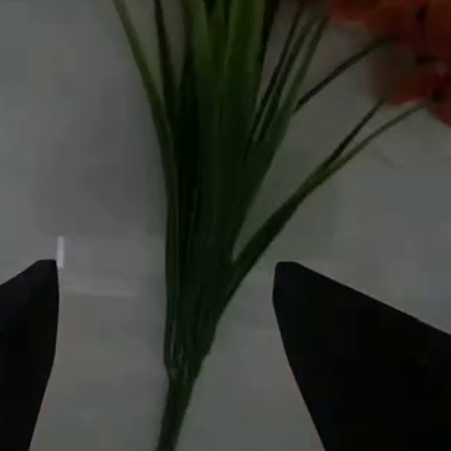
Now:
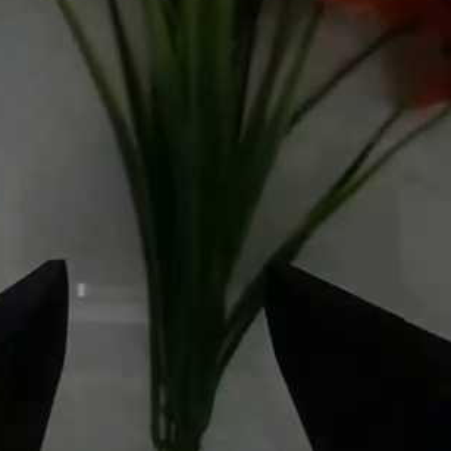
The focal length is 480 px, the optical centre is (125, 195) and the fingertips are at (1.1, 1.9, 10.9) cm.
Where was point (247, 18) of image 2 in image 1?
[265, 20]
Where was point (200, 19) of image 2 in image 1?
[236, 25]
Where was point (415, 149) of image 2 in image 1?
[387, 137]
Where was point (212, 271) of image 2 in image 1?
[229, 215]
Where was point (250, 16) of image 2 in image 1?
[269, 22]
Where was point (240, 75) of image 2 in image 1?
[258, 68]
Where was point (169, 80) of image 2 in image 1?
[205, 70]
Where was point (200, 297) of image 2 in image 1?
[216, 235]
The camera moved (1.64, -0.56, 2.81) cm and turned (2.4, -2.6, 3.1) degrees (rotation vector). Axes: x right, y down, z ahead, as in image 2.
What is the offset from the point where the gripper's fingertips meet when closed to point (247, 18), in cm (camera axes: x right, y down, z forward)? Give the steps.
In image 1: (265, 20)
Lens distortion: small
Without the rotation = (265, 20) rotated by (-2.4, 2.6, -3.1) degrees = (278, 32)
Parallax in x = 278 - 247 = 31 px
Pixels from centre = 278 - 125 = 153 px
Depth = (focal length * move right - pixels from centre * move ahead) / parallax = (480 * 1.64 - 153 * 2.81) / 31 = (787.2 - 429.93) / 31 = 357.27 / 31 = 11.5 cm
Right of the camera = (x - centre x) * depth / focal length = (247 - 125) * 11.5 / 480 = 2.9 cm
Down from the camera = (y - centre y) * depth / focal length = (18 - 195) * 11.5 / 480 = -4.2 cm
From the fingertips = (right, down, depth) - fingertips = (2.9, -4.2, 11.5) - (1.1, 1.9, 10.9) = (1.8, -6.1, 0.6) cm
Would the fingertips close on that exact spot? no
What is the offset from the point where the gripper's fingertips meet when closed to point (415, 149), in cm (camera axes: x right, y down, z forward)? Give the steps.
In image 1: (387, 137)
Lens distortion: small
Without the rotation = (387, 137) rotated by (-2.4, 2.6, -3.1) degrees = (412, 141)
Parallax in y = 141 - 149 = -8 px, too small to triangulate
Depth: about 12.8 cm
Right of the camera = (x - centre x) * depth / focal length = (415 - 125) * 12.8 / 480 = 7.7 cm
Down from the camera = (y - centre y) * depth / focal length = (149 - 195) * 12.8 / 480 = -1.2 cm
From the fingertips = (right, down, depth) - fingertips = (7.7, -1.2, 12.8) - (1.1, 1.9, 10.9) = (6.6, -3.1, 1.9) cm
Would the fingertips close on that exact spot? no
